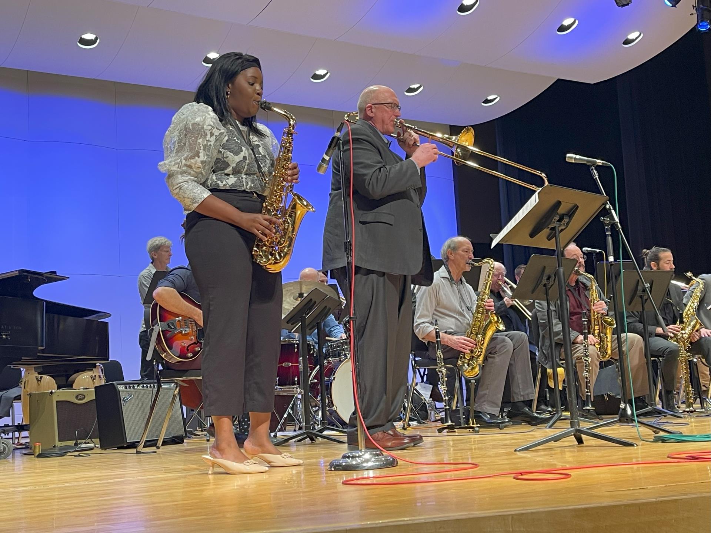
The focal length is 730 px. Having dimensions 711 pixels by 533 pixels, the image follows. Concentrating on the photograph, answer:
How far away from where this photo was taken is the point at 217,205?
2611 millimetres

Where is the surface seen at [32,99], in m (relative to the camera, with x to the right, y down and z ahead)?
(-3.47, -1.79, 7.79)

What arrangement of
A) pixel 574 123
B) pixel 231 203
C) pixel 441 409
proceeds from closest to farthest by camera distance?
pixel 231 203 < pixel 441 409 < pixel 574 123

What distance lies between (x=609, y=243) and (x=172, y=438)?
3169 millimetres

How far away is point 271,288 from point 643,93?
8.53 metres

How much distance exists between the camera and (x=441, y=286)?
5.25m

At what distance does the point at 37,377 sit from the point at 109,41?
10.8 feet

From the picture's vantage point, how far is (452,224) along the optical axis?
10.0 m

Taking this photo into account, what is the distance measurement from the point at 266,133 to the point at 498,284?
157 inches

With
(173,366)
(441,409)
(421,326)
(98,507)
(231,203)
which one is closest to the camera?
(98,507)

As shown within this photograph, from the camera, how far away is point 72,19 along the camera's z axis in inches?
259

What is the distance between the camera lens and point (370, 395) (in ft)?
9.96

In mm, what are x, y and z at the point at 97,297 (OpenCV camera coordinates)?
(-2823, 334, 7945)

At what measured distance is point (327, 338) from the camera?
670 centimetres

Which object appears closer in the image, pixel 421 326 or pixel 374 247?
pixel 374 247

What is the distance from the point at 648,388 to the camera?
496 cm

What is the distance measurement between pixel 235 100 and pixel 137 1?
400 cm

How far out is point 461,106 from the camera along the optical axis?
9.12 m

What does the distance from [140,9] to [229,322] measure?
16.4ft

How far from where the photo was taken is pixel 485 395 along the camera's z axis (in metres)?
5.22

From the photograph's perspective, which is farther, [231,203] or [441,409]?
[441,409]

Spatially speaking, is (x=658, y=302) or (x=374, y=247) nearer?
(x=374, y=247)

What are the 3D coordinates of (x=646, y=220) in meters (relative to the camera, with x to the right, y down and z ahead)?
(3.86, -0.61, 9.62)
